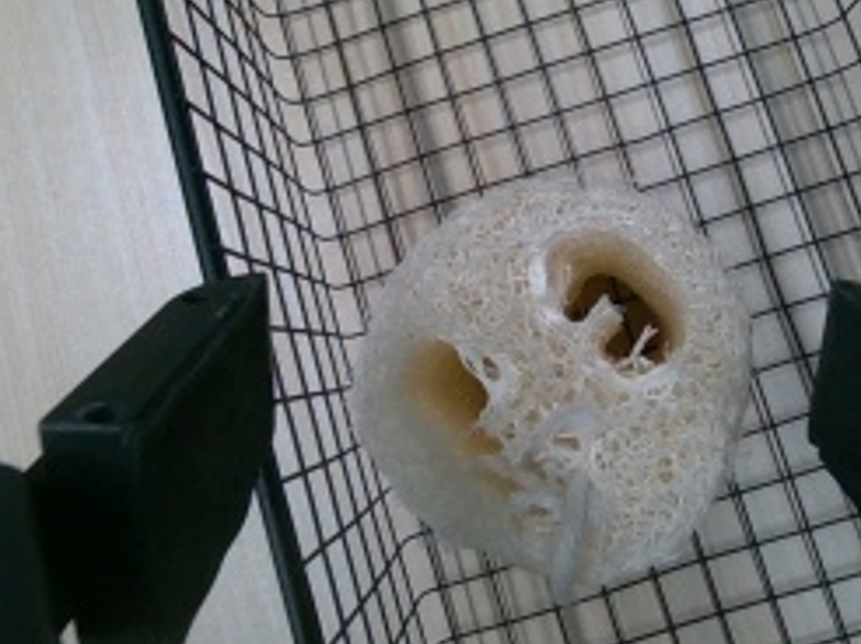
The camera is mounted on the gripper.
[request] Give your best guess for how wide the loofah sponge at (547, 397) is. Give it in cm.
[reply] 6
